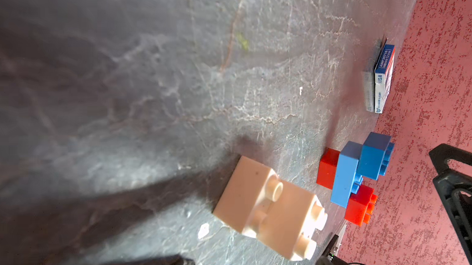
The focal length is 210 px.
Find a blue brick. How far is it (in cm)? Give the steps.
Position in the image: (350, 155)
Edge pixels: (342, 206), (354, 142)
Span in pixels = √((354 - 342)² + (206 - 142)²) = 65 px
True span ≈ 7.0 cm
Depth = focal length · true span / span in pixels = 210 · 7.0 / 65 = 22.6 cm
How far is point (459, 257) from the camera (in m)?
0.599
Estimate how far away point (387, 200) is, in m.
0.677
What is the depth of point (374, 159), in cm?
19.7
